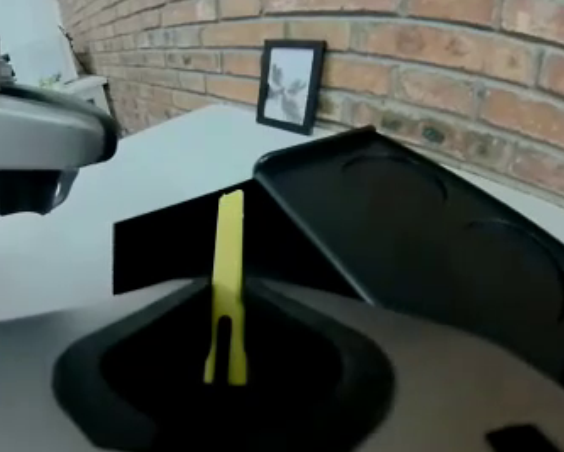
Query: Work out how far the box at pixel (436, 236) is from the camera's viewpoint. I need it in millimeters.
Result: The box at pixel (436, 236) has a depth from the camera of 158 millimeters.
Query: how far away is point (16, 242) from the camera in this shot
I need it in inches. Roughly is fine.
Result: In camera coordinates, point (16, 242) has a depth of 9 inches.
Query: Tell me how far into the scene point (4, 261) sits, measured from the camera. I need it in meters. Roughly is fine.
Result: Along the camera's viewing axis, point (4, 261) is 0.20 meters out.
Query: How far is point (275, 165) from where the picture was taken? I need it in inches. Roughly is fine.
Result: In this image, the depth of point (275, 165) is roughly 8 inches.
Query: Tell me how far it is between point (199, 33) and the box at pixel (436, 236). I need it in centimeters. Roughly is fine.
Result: In the real scene, point (199, 33) and the box at pixel (436, 236) are separated by 59 centimeters, point to point.
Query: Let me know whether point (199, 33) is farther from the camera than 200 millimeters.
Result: yes
